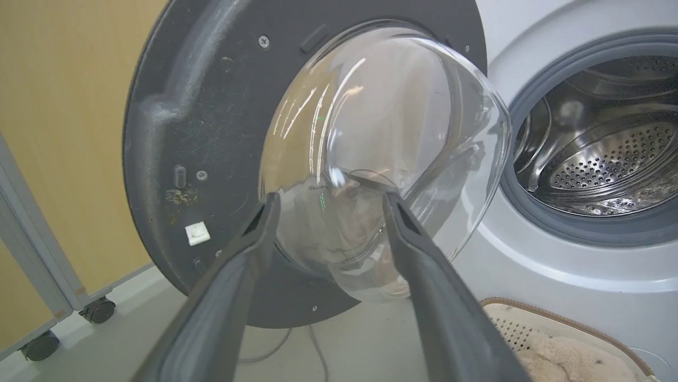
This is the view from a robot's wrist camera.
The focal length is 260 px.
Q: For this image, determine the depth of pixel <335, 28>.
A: Approx. 21.0 cm
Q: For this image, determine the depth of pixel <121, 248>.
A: Approx. 62.6 cm
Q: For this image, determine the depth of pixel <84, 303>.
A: Approx. 58.9 cm
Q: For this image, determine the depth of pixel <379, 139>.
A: Approx. 22.1 cm
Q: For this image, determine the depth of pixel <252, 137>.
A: Approx. 20.5 cm
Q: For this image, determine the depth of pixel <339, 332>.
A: Approx. 63.4 cm
